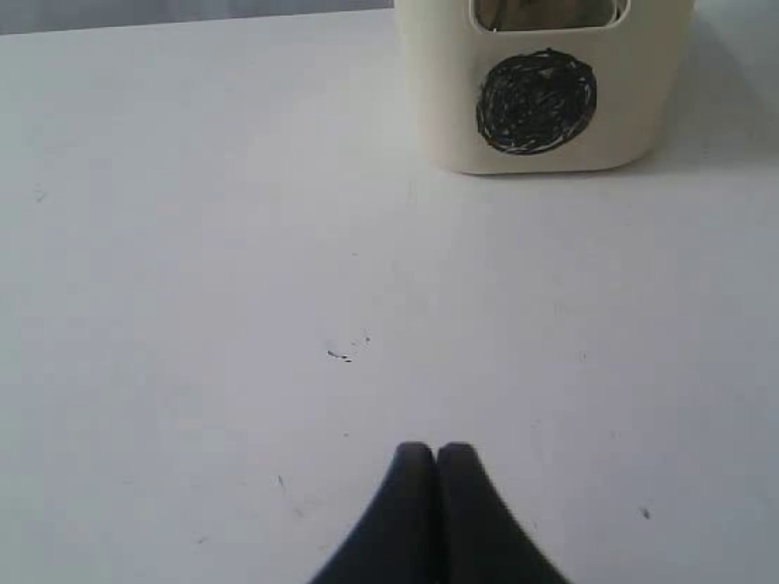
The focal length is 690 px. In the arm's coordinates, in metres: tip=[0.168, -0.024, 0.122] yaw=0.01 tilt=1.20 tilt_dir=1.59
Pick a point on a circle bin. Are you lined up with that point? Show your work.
Circle bin: at (542, 101)
Going straight down, the gripper lands: below the image
Offset right in the image ≈ 0.057 m
Offset up in the image ≈ 0.273 m
Image right, in the arm's axes = (cos(yaw), sin(yaw)) = (cos(0.01), sin(0.01)) = (1.000, 0.010)
Image up, in the arm's axes = (-sin(yaw), cos(yaw)) = (-0.010, 1.000)
Move = offset right × image right + offset up × image up = 0.057 × (1.000, 0.010) + 0.273 × (-0.010, 1.000) = (0.054, 0.274) m
Goal = tip + move = (0.168, -0.024) + (0.054, 0.274) = (0.222, 0.250) m
Length of the move = √(0.054² + 0.274²) = 0.279 m
Lined up (within 0.02 m)? 0.279 ≥ 0.02, so no
